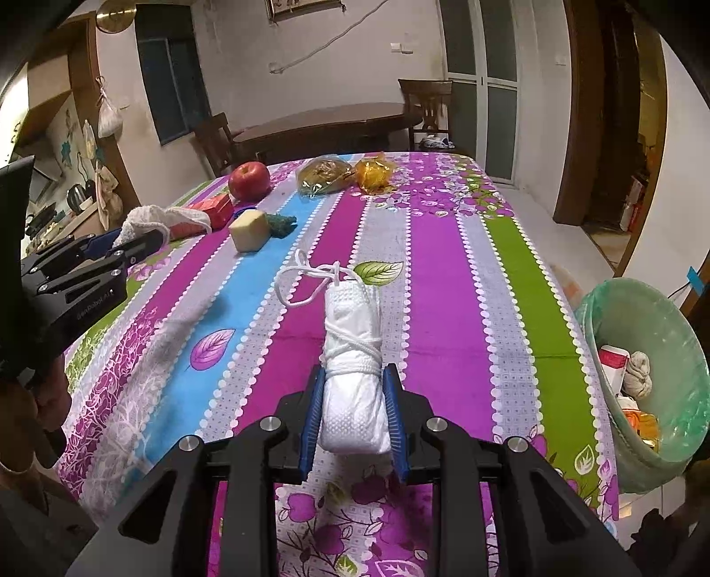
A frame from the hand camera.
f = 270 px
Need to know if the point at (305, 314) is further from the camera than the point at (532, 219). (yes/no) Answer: No.
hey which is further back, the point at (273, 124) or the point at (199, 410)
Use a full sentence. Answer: Between the point at (273, 124) and the point at (199, 410), the object deeper in the scene is the point at (273, 124).
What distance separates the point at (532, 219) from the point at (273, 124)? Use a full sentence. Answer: distance from the point at (532, 219) to the point at (273, 124) is roughly 194 cm
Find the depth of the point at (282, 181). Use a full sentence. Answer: The image puts the point at (282, 181) at a depth of 52 cm.
